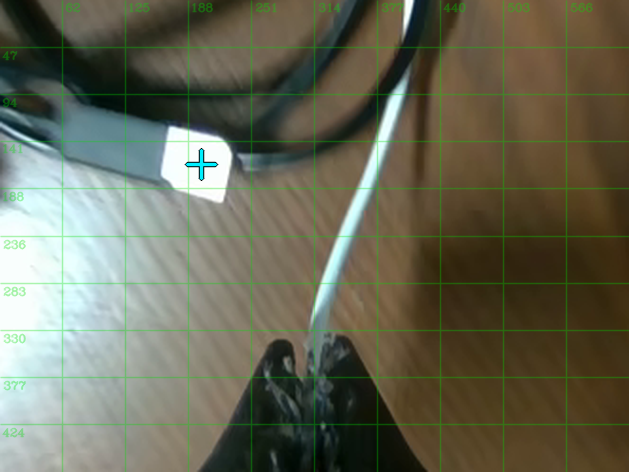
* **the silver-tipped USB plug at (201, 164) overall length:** 4.2 cm
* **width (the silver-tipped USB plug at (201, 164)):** 1.3 cm
